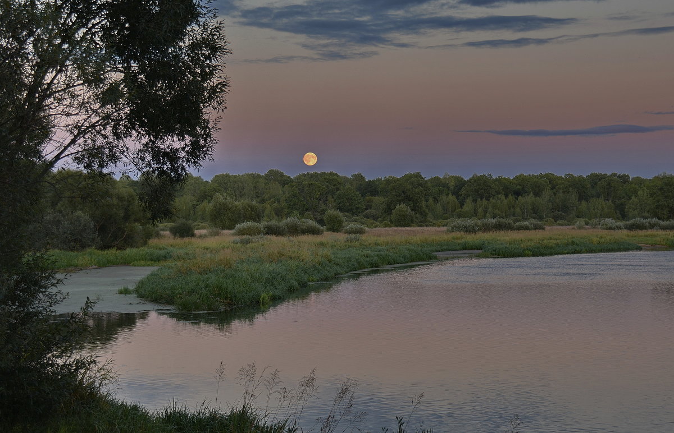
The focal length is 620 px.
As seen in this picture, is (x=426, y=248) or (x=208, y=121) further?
(x=426, y=248)

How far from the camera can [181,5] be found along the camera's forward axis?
28.7ft

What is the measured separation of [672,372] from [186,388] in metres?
8.46

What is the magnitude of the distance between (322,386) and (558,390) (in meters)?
3.76

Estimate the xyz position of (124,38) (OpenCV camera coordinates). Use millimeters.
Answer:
(-3079, -2583, 9039)

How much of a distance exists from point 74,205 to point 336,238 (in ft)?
58.0

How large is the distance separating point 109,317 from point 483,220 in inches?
1958

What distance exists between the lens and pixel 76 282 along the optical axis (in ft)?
73.8

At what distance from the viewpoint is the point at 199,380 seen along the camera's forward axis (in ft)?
34.2

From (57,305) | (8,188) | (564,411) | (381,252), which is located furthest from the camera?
(381,252)

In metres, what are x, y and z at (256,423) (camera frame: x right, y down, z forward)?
(-0.96, 2.47, 7.46)

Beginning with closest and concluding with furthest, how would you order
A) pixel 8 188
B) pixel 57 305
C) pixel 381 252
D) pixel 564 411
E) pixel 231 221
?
pixel 8 188, pixel 564 411, pixel 57 305, pixel 381 252, pixel 231 221

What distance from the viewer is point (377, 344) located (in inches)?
530

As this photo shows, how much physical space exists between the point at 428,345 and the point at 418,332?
1414 mm

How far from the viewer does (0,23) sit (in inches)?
265

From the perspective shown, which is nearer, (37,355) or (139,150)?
(37,355)

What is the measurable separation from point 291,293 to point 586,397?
13563 mm

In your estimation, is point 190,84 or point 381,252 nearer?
point 190,84

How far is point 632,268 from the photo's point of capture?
3088 cm

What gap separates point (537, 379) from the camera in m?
10.6

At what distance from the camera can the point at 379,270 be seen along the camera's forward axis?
30.5 metres

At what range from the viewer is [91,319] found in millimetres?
15852

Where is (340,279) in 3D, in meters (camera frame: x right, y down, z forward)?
(0.13, 2.68, 26.47)
